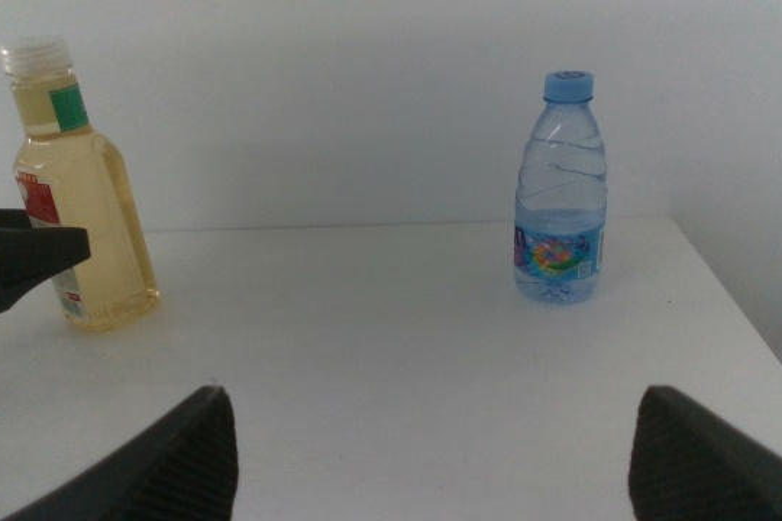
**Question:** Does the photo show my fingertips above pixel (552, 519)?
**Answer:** yes

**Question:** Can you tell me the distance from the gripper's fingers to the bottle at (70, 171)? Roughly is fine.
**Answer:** 405mm

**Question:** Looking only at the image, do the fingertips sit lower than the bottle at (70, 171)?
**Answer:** yes

